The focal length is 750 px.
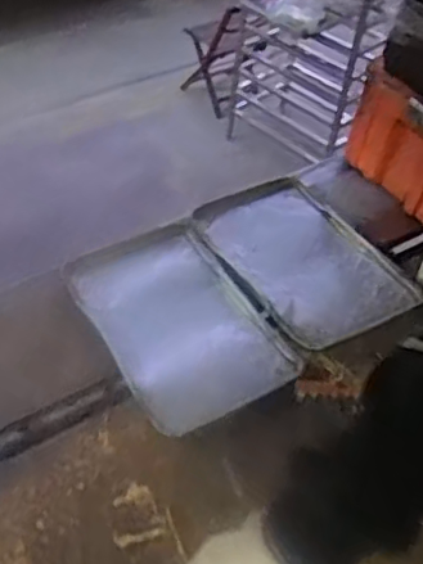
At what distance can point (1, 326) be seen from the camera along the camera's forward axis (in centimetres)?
179.3

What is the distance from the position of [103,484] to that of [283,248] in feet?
2.556

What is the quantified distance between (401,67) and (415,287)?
558 mm

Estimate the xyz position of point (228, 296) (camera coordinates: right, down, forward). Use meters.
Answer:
(0.038, 0.033, 1.829)

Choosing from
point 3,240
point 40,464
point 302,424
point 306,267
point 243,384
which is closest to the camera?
point 302,424

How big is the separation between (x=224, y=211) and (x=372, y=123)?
0.468 meters

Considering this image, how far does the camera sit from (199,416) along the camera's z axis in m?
1.700

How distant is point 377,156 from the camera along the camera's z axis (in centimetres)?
211.8

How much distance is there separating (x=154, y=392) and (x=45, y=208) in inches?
52.23

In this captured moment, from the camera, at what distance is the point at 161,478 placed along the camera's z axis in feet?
5.142

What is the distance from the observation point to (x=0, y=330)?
5.884 ft

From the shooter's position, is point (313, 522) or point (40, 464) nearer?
point (313, 522)

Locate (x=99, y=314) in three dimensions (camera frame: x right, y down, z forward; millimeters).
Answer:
(-266, 76, 1777)

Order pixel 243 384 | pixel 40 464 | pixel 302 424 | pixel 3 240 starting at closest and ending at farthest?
pixel 302 424 < pixel 40 464 < pixel 243 384 < pixel 3 240

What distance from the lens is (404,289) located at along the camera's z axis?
1951mm

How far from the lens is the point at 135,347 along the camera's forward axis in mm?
1743

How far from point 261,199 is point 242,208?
72mm

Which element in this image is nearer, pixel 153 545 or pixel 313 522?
pixel 313 522

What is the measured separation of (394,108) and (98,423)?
3.688ft

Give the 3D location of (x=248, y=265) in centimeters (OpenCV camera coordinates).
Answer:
(9.3, -4.4, 194.3)

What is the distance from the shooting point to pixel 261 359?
174.6cm

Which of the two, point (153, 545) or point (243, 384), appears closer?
point (153, 545)

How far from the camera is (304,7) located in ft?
8.904
